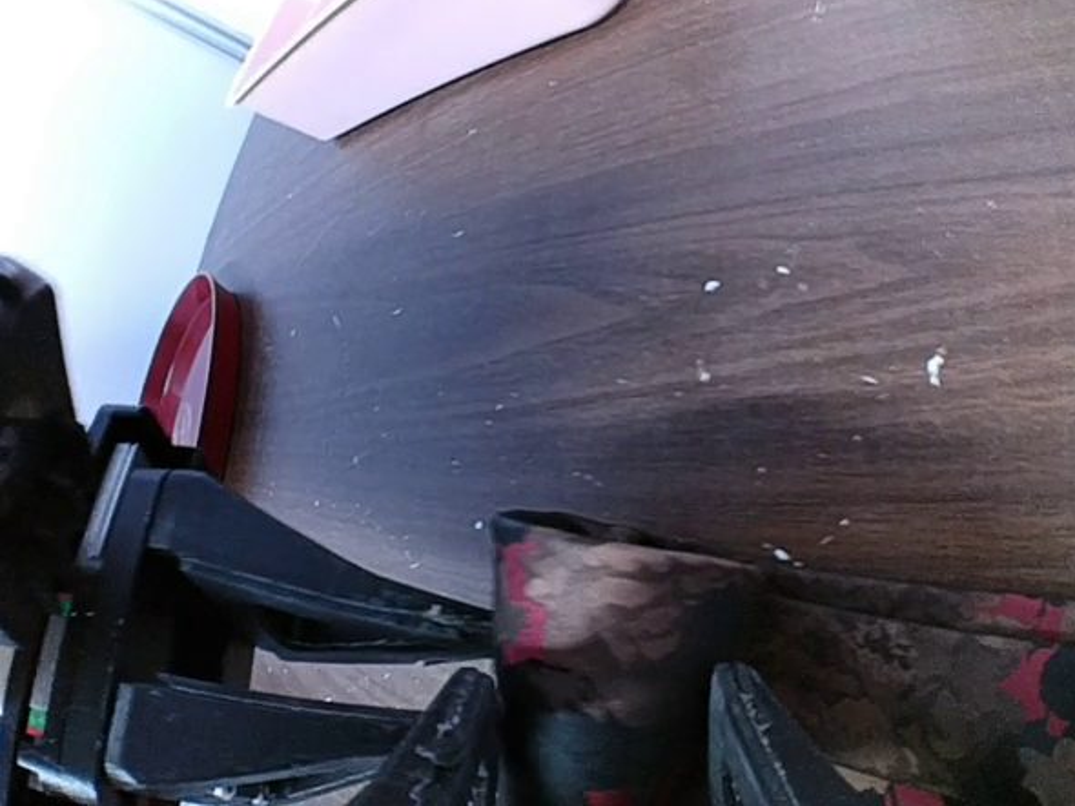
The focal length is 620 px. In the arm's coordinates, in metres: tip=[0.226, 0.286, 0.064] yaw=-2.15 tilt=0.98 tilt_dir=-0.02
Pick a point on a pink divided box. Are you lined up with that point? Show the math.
Pink divided box: at (390, 13)
Where the gripper would land if lowered vertically: (601, 697)
Offset right in the picture ≈ -0.106 m
Offset up in the picture ≈ 0.255 m
Picture right, in the arm's axes = (cos(yaw), sin(yaw)) = (cos(-2.15), sin(-2.15)) = (-0.547, -0.837)
Picture up, in the arm's axes = (-sin(yaw), cos(yaw)) = (0.837, -0.547)
Move = offset right × picture right + offset up × picture up = -0.106 × (-0.547, -0.837) + 0.255 × (0.837, -0.547) = (0.271, -0.051) m
Goal = tip + move = (0.226, 0.286) + (0.271, -0.051) = (0.497, 0.235) m
Length of the move = √(0.271² + (-0.051)²) = 0.276 m
Lined up (within 0.02 m)? 0.276 ≥ 0.02, so no
